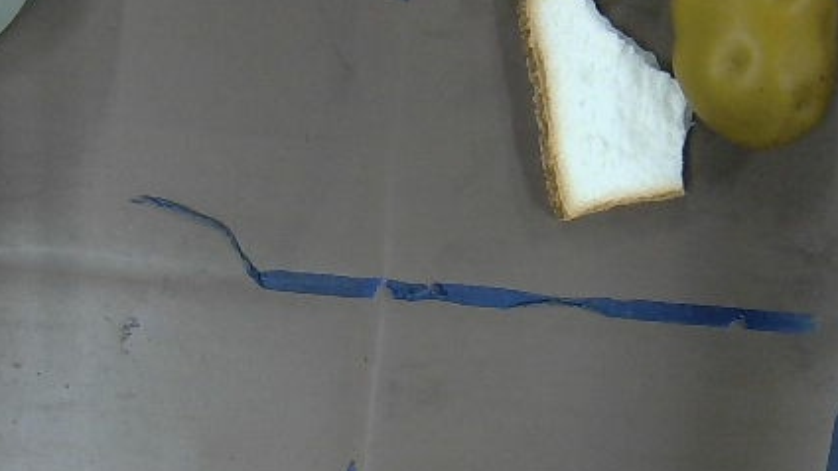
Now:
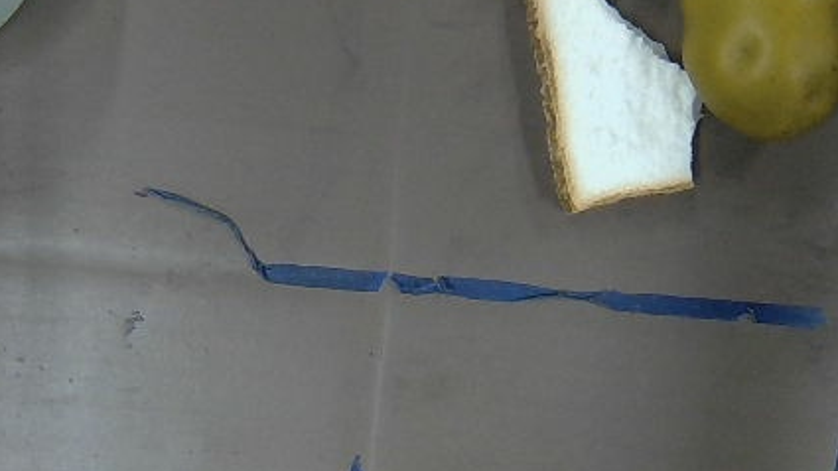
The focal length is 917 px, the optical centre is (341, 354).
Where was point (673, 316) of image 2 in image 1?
[665, 322]
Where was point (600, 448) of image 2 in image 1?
[593, 453]
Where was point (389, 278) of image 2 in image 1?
[383, 285]
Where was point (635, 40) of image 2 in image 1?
[627, 49]
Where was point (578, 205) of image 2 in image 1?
[570, 213]
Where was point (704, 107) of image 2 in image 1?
[695, 115]
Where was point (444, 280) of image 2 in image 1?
[438, 287]
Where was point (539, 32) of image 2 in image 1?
[531, 41]
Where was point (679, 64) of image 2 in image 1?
[669, 72]
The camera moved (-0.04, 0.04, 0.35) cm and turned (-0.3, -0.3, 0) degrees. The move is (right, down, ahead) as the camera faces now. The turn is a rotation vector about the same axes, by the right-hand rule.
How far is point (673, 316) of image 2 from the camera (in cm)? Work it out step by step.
Match in image 1: (665, 322)
Lens distortion: small
With the camera's turn undone = (665, 322) rotated by (0.3, 0.3, 0) degrees = (670, 317)
Parallax in x = 670 - 673 = -3 px, too small to triangulate
Depth by eye: about 44.1 cm
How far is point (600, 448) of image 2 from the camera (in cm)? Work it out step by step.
Match in image 1: (593, 453)
Lens distortion: small
With the camera's turn undone = (593, 453) rotated by (0.3, 0.3, 0) degrees = (598, 448)
Parallax in x = 598 - 600 = -2 px, too small to triangulate
Depth by eye: about 45.3 cm
